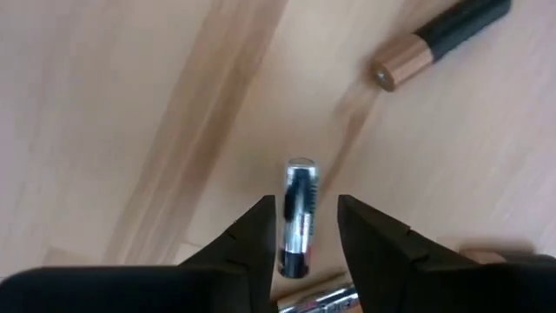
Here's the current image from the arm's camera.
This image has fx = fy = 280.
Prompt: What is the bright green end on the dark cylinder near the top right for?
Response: That end is copper-coloured, not green.

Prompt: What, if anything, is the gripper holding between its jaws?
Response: Nothing; the jaws are open around a small cylinder.

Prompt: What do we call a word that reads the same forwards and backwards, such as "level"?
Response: It is called a palindrome.

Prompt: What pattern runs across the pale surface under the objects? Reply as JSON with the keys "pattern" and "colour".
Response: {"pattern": "wood-grain streaks", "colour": "brown"}

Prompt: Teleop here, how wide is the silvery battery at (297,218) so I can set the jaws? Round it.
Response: 1cm

